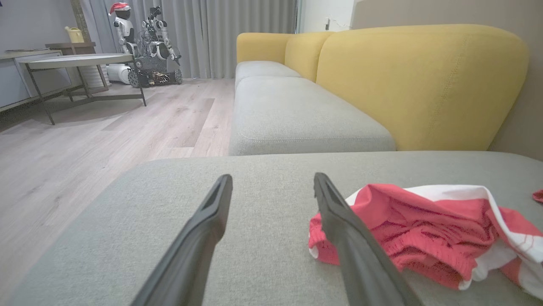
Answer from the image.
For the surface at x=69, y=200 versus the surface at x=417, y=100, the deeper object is the surface at x=69, y=200.
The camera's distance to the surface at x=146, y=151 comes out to 1242 millimetres.
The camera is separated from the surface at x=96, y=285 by 213 millimetres.
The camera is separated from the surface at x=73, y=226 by 292 millimetres.
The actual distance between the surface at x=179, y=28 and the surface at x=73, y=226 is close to 3731 millimetres.
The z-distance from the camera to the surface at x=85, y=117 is 1690 millimetres.
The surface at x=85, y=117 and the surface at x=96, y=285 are 2083 millimetres apart.
